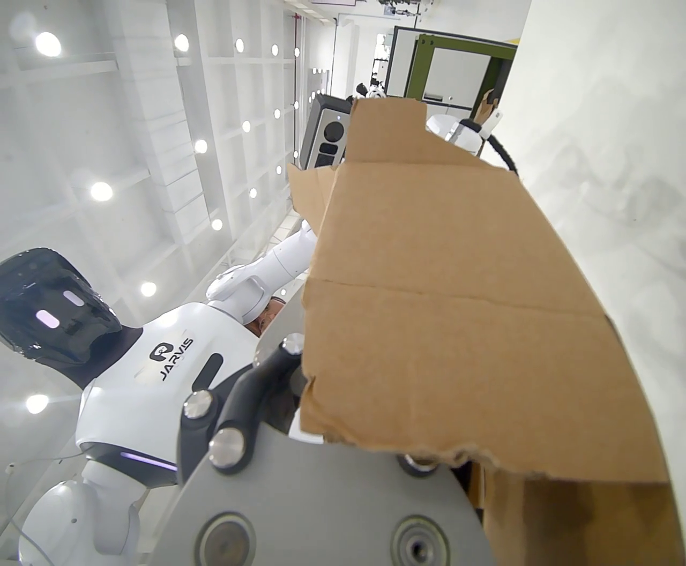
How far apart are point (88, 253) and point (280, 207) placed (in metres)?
4.474

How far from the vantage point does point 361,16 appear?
5.254 metres

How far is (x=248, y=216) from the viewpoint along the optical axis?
638.3cm

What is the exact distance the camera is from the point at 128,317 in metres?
4.142

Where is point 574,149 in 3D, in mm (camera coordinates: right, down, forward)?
(288, -143, 278)

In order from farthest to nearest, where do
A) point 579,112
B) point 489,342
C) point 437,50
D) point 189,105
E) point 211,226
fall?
point 211,226 → point 189,105 → point 437,50 → point 579,112 → point 489,342

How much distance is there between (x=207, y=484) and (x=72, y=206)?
476.9cm

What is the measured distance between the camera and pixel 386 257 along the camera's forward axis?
0.262 ft

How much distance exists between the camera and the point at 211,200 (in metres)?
5.497

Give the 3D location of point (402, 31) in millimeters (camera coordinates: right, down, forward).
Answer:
(355, -1223, 1232)

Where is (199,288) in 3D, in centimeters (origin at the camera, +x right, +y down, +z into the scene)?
(-276.8, 38.8, 522.6)

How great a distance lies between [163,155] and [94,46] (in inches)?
62.04

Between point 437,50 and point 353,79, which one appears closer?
point 437,50

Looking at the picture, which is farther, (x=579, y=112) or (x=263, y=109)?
(x=263, y=109)

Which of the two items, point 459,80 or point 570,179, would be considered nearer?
point 570,179

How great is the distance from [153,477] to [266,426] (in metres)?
0.465

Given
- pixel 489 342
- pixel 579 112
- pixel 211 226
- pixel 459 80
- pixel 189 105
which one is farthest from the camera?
pixel 211 226

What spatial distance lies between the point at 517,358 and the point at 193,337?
0.460 m

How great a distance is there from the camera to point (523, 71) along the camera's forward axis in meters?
0.400

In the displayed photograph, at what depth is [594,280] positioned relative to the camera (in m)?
0.234

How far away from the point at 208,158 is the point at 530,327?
19.886 feet

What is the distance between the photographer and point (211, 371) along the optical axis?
404 mm

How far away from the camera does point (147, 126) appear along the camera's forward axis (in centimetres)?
373.6
